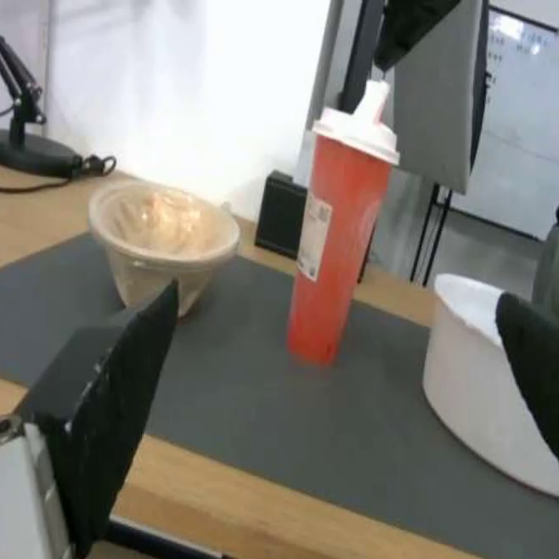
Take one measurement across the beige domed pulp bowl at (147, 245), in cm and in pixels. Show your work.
True span ≈ 11.4 cm
Edges: (94, 236), (227, 260)
Span in pixels = √((227 - 94)² + (260 - 236)²) = 135 px
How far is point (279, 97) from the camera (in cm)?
83.1
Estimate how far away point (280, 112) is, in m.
0.837
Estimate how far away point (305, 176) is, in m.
0.757
